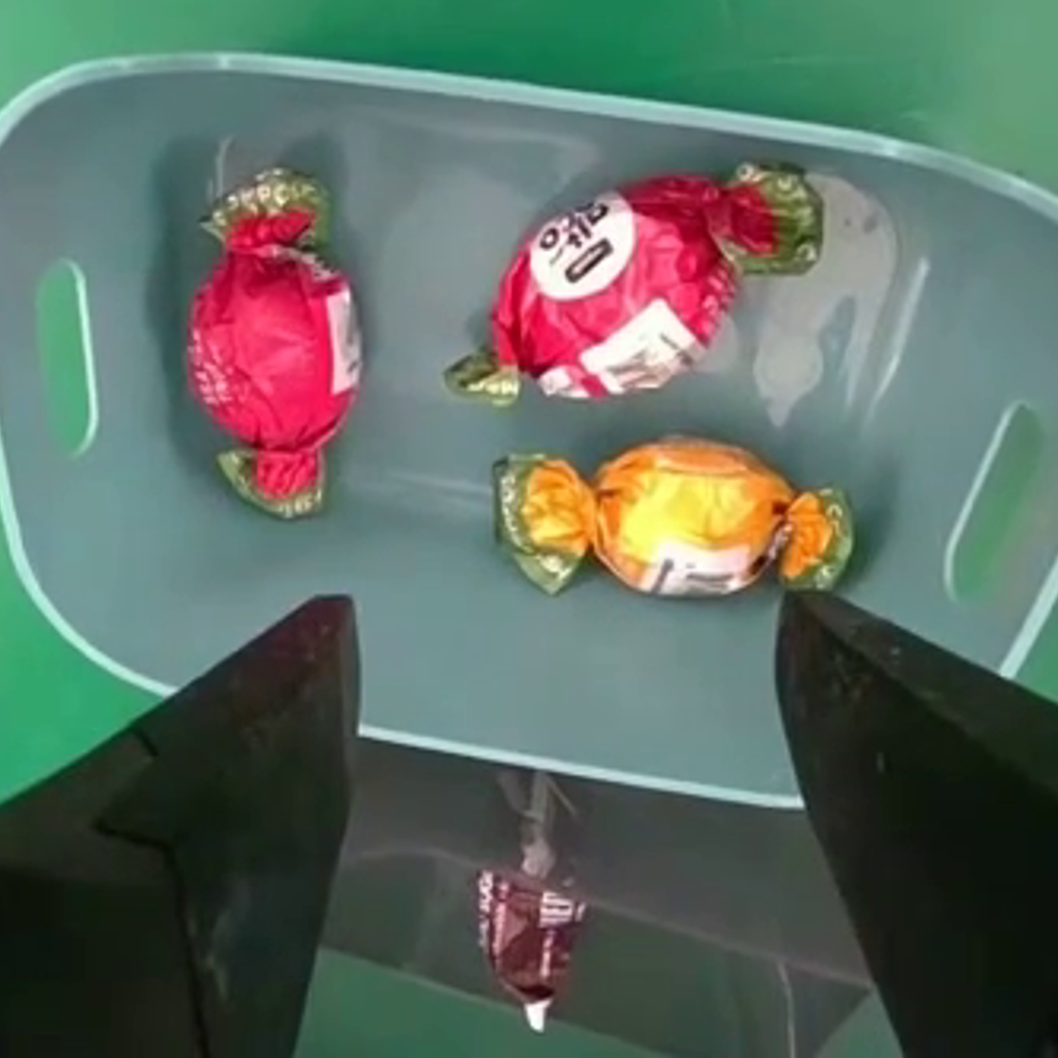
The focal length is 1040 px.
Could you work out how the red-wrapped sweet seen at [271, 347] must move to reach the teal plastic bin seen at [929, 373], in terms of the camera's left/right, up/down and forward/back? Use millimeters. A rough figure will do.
right by 114, down by 5, back by 3
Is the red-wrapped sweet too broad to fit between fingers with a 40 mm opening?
No.
